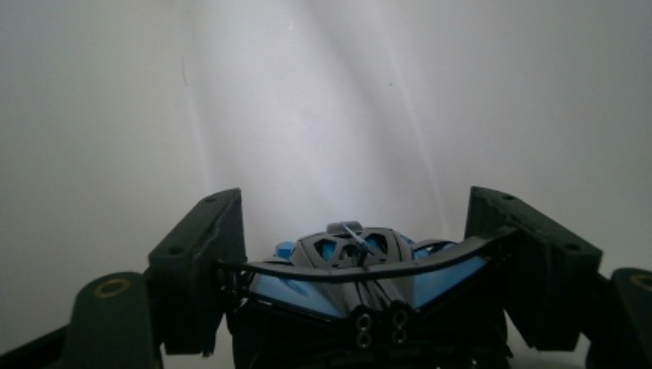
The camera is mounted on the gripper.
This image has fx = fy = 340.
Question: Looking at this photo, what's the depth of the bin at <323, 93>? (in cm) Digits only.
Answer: 24

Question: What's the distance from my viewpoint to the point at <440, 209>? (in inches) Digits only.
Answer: 9

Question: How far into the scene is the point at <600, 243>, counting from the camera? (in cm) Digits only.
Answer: 24

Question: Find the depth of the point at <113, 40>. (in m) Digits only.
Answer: 0.23

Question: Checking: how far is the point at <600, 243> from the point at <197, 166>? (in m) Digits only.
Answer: 0.29

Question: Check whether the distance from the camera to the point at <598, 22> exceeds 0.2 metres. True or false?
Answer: true

